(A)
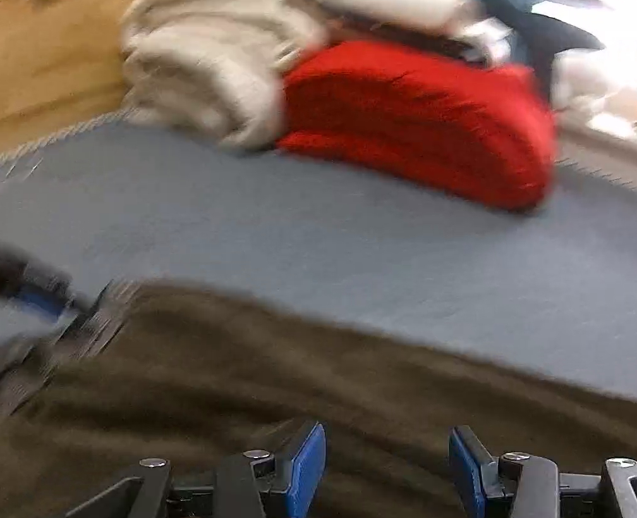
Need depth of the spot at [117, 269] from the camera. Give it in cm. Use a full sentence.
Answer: The camera sees the spot at [117, 269] at a depth of 68.7 centimeters.
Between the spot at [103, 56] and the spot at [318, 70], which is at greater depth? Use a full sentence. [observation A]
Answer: In terms of distance to the camera, between the spot at [103, 56] and the spot at [318, 70] the larger belongs to the spot at [103, 56].
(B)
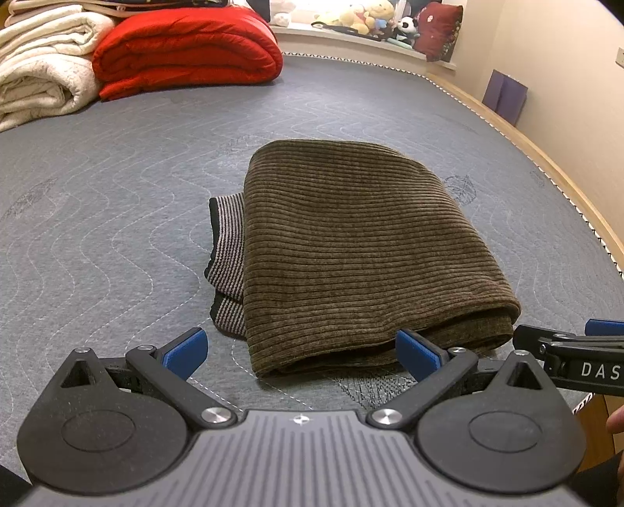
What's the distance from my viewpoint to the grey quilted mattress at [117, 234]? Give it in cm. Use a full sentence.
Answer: In camera coordinates, the grey quilted mattress at [117, 234] has a depth of 30.6 centimeters.
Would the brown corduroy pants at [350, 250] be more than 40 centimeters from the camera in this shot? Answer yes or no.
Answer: no
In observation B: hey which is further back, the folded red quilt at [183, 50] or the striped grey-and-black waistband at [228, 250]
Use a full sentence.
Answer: Of the two, the folded red quilt at [183, 50] and the striped grey-and-black waistband at [228, 250], the farther is the folded red quilt.
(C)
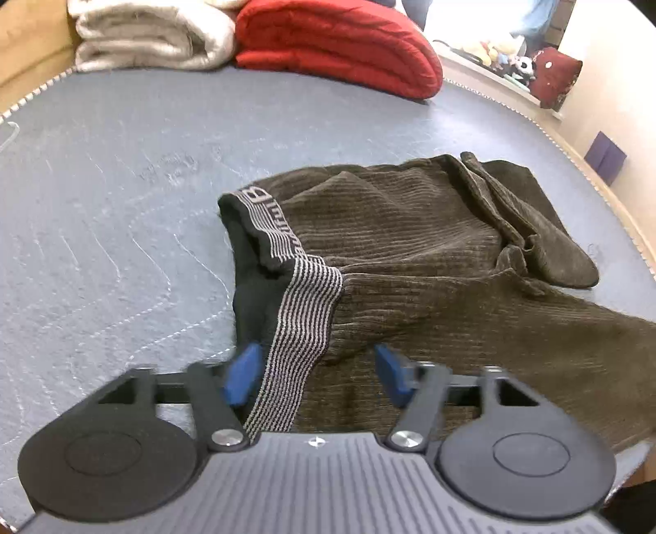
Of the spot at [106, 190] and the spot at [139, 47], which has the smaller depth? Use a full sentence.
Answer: Depth-wise, of the spot at [106, 190] and the spot at [139, 47], the nearer is the spot at [106, 190].
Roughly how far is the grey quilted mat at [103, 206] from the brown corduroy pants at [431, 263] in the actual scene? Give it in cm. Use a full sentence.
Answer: distance from the grey quilted mat at [103, 206] to the brown corduroy pants at [431, 263] is roughly 38.3 centimeters
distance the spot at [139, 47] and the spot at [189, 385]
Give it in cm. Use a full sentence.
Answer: The estimated distance from the spot at [189, 385] to the spot at [139, 47] is 98.8 centimeters.
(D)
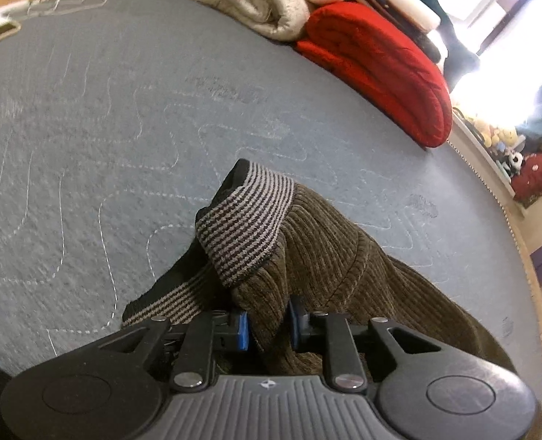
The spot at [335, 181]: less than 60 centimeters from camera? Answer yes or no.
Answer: yes
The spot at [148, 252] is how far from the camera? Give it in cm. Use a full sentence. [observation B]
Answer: From where the picture was taken, the spot at [148, 252] is about 29.2 centimeters away.
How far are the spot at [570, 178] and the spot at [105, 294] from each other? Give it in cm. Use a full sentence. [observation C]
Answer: The estimated distance from the spot at [105, 294] to the spot at [570, 178] is 129.4 centimeters.
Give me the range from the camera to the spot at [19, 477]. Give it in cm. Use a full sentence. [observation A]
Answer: The spot at [19, 477] has a depth from the camera of 34.6 centimeters.
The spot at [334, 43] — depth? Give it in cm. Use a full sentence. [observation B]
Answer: The spot at [334, 43] sits 110.0 centimeters from the camera.
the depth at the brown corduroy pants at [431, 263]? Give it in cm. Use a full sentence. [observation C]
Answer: The z-distance from the camera to the brown corduroy pants at [431, 263] is 28.7 centimeters.
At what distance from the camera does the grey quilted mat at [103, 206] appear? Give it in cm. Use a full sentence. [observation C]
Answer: In camera coordinates, the grey quilted mat at [103, 206] has a depth of 29.2 centimeters.
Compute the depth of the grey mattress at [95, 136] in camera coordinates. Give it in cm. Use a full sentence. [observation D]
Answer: Relative to the camera, the grey mattress at [95, 136] sits at a depth of 22.4 centimeters.
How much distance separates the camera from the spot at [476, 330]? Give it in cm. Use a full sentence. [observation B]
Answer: The spot at [476, 330] is at a depth of 22.3 centimeters.
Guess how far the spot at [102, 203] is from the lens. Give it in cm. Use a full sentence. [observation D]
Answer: The distance from the camera to the spot at [102, 203] is 19.2 centimeters.
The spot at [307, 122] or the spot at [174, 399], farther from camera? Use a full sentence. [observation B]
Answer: Checking the spot at [307, 122] against the spot at [174, 399], the farther from the camera turns out to be the spot at [307, 122].
